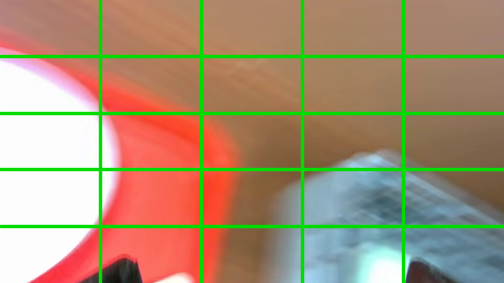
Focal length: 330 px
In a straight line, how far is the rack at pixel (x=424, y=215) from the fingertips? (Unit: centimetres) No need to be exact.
I'd put it at 33 centimetres.
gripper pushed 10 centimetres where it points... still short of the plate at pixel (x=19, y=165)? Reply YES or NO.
YES.
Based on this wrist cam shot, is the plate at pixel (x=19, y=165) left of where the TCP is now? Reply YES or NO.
YES.
